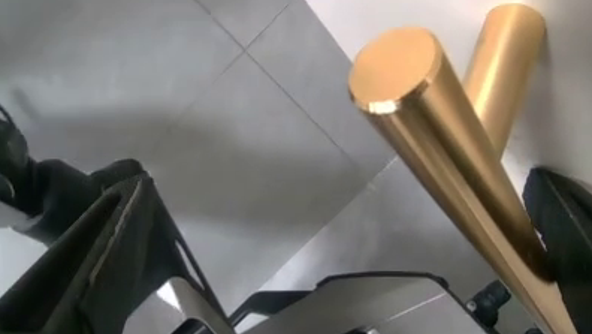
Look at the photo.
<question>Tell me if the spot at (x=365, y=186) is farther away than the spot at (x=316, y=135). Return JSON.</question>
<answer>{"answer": true}</answer>
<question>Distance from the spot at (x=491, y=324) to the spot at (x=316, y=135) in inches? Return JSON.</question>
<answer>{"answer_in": 16.8}</answer>
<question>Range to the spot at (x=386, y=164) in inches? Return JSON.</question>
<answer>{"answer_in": 38.1}</answer>
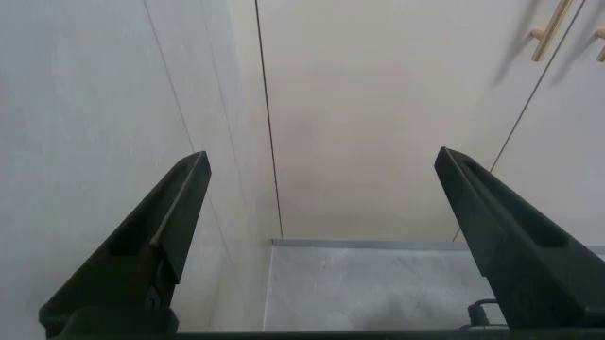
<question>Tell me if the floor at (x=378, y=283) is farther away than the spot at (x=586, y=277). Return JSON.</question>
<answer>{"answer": true}</answer>
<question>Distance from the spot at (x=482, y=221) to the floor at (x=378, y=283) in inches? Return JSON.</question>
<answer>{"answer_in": 28.9}</answer>
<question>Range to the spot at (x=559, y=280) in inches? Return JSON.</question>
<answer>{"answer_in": 2.7}</answer>
